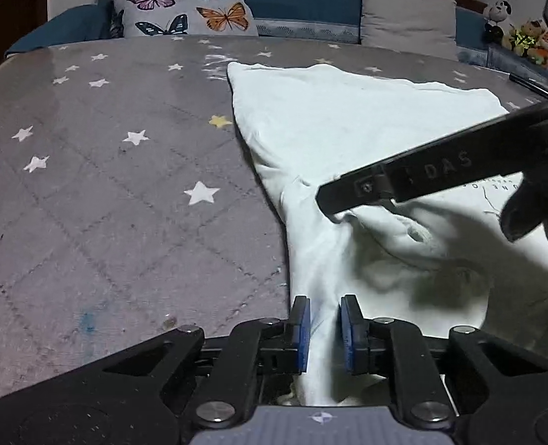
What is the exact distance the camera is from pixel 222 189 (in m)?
0.262

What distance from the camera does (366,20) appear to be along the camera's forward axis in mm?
1679

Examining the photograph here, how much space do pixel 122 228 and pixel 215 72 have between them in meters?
0.289

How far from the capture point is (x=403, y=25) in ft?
5.440

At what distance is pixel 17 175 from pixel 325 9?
6.091 ft

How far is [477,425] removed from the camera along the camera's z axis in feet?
0.165

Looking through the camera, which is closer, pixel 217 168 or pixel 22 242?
pixel 22 242

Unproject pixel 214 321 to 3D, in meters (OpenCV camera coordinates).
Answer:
(-0.031, 0.050, 0.182)

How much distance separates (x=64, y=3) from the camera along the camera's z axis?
1.535 m

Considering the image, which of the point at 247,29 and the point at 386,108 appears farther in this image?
the point at 247,29

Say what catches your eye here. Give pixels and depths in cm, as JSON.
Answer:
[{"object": "star-print worktop", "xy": [88, 185], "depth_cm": 25.3}, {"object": "t-shirt", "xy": [352, 125], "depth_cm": 35.2}]

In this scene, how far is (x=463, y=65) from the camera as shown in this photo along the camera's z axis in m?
0.655

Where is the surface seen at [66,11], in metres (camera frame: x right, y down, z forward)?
(-1.004, -0.950, 1.316)

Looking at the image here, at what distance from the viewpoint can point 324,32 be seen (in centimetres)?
175.8

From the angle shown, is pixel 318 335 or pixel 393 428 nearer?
pixel 393 428

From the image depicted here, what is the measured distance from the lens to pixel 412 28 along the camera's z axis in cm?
166.5

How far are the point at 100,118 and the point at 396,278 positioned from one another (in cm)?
30.8
